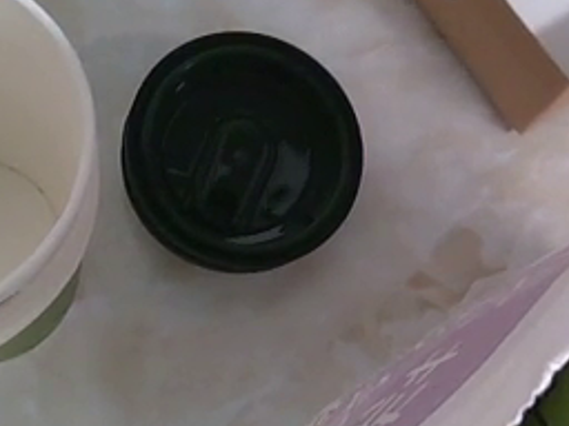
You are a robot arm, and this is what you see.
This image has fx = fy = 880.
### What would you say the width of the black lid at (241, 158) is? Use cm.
8.9 centimetres.

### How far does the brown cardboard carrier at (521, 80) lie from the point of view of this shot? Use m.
0.371 metres.

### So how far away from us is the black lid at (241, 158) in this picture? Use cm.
33.9 centimetres.

